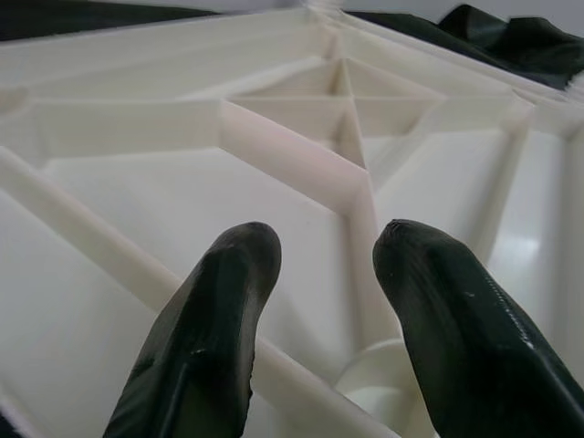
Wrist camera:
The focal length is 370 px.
measured depth of the spot at pixel [208, 277]:
0.07 metres.
camera range to the spot at pixel [161, 325]:
0.06 metres.
the spot at pixel [394, 280] camera depth:
0.09 metres.
nearer to lens (the spot at pixel [67, 231] / the spot at pixel [257, 318]):
The spot at pixel [257, 318].
estimated depth of the spot at pixel [253, 329]:
0.08 metres.
the spot at pixel [467, 301] depth value:
0.06 metres.
